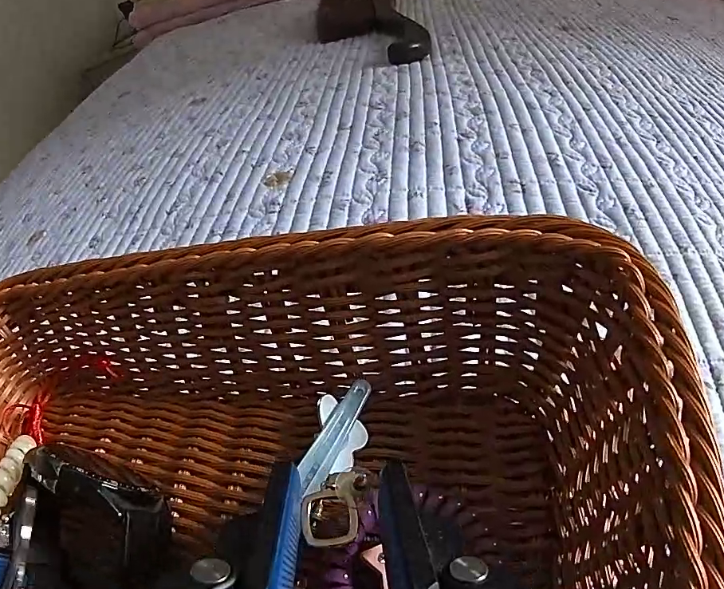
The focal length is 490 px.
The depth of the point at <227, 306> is 170 millimetres.
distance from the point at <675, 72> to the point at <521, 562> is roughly 470 millimetres
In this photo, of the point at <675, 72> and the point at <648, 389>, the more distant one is the point at <675, 72>.
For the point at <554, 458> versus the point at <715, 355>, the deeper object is the point at <715, 355>.
